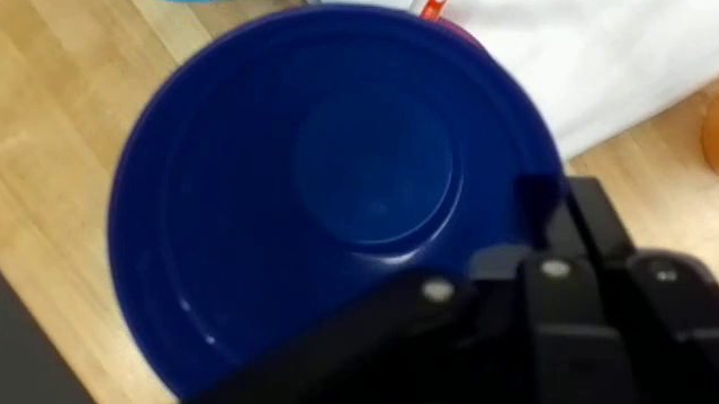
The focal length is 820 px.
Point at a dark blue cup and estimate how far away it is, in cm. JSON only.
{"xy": [325, 191], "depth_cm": 21.3}
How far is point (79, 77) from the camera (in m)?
0.52
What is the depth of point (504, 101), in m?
0.19
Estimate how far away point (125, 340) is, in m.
0.54
